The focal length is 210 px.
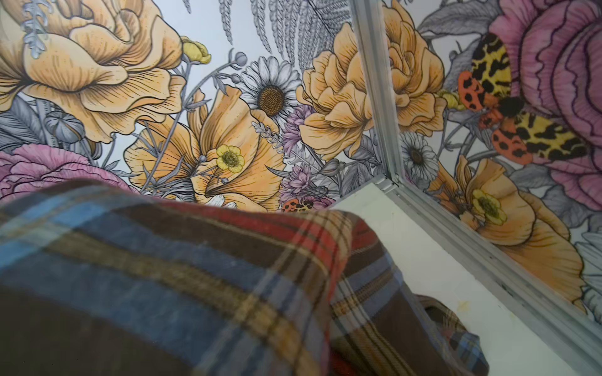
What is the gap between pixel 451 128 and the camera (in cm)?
34.7

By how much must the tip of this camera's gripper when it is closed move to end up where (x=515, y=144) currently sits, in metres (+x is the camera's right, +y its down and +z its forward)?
(0.280, -0.115, 0.173)

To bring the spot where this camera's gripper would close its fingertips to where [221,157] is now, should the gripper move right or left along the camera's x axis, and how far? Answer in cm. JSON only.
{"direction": "left", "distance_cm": 15.7}

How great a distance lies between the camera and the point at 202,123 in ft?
1.333

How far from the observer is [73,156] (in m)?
0.378

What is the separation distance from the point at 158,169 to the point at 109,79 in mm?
155

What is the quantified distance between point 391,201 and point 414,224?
0.076 metres

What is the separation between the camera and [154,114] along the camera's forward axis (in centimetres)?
37.9

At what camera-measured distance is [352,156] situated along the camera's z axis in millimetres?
544

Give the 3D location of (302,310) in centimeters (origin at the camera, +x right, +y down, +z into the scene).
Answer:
(0.2, 3.2, 6.3)

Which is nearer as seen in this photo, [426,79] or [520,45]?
[520,45]

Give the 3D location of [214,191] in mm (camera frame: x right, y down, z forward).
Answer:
(-188, -14, 488)

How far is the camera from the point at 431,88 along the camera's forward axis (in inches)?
13.53

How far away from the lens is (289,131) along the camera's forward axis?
1.516 feet

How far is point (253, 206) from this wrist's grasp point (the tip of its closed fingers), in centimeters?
45.8

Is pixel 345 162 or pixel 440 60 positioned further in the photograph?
pixel 345 162

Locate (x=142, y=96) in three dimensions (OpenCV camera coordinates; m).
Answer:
(-0.261, -0.164, 0.360)

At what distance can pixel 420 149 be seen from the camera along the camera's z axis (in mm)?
451

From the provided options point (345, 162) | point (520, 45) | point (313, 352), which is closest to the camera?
point (313, 352)

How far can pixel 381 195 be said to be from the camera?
0.525 meters

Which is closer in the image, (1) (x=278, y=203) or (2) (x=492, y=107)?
(2) (x=492, y=107)

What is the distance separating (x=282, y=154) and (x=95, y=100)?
335mm

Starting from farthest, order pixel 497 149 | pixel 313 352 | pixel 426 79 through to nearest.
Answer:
pixel 426 79 > pixel 497 149 > pixel 313 352

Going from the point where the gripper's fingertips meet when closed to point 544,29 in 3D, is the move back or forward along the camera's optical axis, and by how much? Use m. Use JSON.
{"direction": "forward", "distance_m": 0.098}

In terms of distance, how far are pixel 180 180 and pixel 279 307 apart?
46.5 cm
